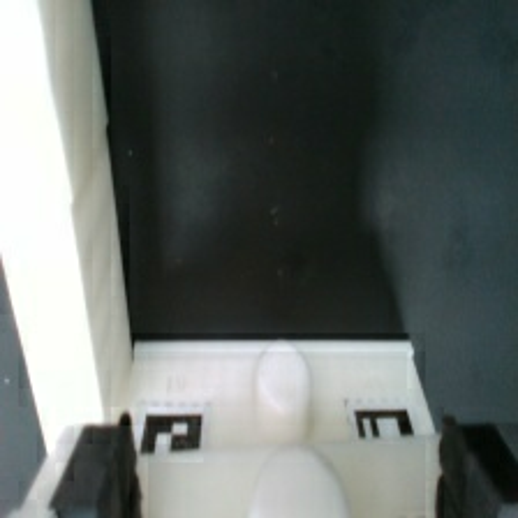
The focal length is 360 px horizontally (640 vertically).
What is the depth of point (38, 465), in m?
0.166
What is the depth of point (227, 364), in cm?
14.5
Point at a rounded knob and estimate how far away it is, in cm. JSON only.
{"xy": [283, 382], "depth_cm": 11.0}
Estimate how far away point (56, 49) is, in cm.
8.7
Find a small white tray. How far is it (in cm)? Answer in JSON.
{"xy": [255, 440], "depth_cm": 11.1}
